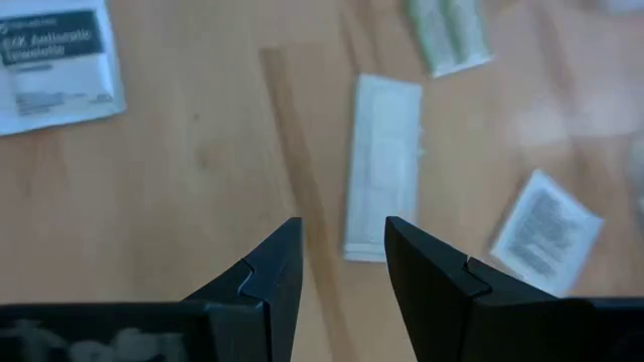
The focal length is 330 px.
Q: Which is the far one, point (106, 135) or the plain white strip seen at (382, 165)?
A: The plain white strip seen at (382, 165).
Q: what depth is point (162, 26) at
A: 14.3 centimetres.
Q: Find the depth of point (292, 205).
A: 14.9 centimetres.
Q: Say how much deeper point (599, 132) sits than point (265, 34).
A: 4.0 centimetres.
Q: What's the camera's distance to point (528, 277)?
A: 17.1 centimetres.
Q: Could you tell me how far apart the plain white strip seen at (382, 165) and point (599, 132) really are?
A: 14.1 centimetres.
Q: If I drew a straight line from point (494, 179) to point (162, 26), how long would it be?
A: 17.9 centimetres.
